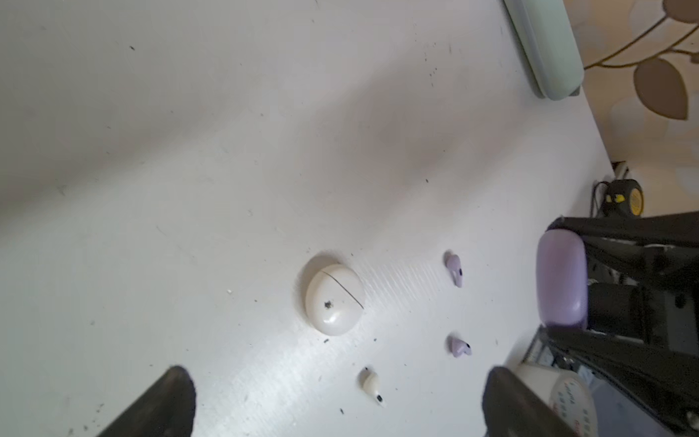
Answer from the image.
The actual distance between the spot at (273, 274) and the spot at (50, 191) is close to 14.0 centimetres.
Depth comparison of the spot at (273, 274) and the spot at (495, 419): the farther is the spot at (273, 274).
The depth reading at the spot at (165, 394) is 8.2 centimetres.
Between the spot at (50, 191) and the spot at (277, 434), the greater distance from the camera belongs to the spot at (277, 434).
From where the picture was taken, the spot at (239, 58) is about 24.2 centimetres away.
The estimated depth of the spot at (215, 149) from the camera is 23.0 centimetres.
